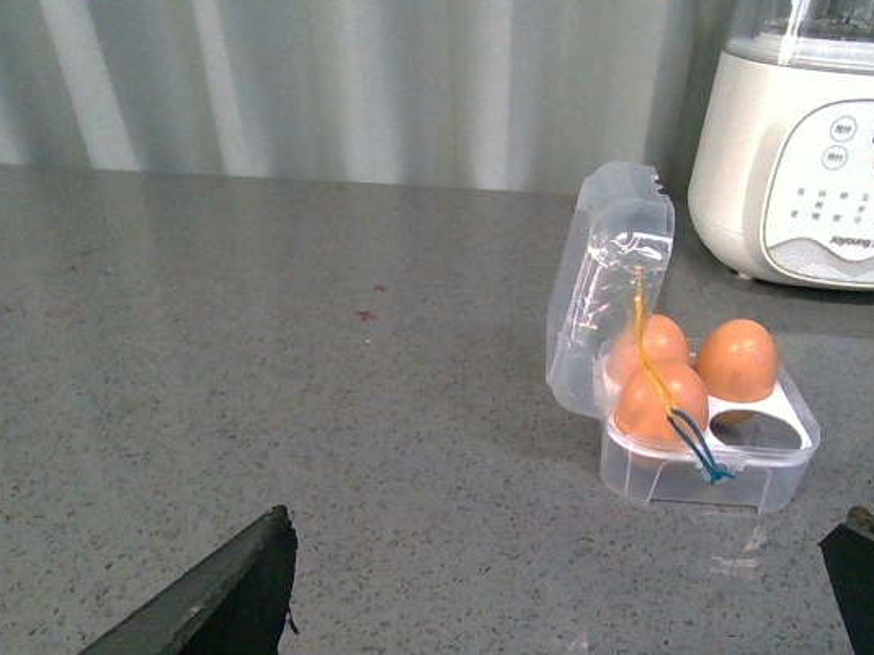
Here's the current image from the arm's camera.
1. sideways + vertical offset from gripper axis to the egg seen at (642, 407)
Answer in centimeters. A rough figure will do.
It's 5 cm to the right and 8 cm down.
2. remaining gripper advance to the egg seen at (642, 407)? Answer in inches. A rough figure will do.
Estimated 7 in.
